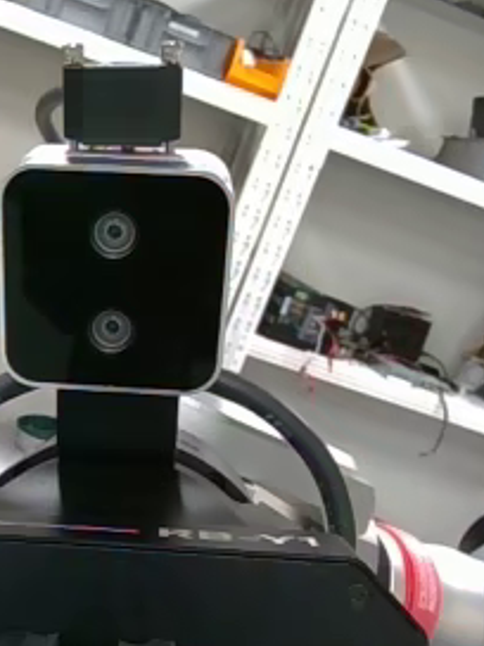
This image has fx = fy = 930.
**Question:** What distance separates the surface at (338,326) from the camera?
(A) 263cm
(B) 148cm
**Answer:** A

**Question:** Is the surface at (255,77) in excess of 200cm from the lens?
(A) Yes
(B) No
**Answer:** A

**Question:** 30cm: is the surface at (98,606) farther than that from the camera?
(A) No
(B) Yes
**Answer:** A

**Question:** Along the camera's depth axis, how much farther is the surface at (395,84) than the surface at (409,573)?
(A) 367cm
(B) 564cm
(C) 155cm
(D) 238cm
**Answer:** D

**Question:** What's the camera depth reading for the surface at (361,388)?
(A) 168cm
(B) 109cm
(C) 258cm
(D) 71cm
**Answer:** C

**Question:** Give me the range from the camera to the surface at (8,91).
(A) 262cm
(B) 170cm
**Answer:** A

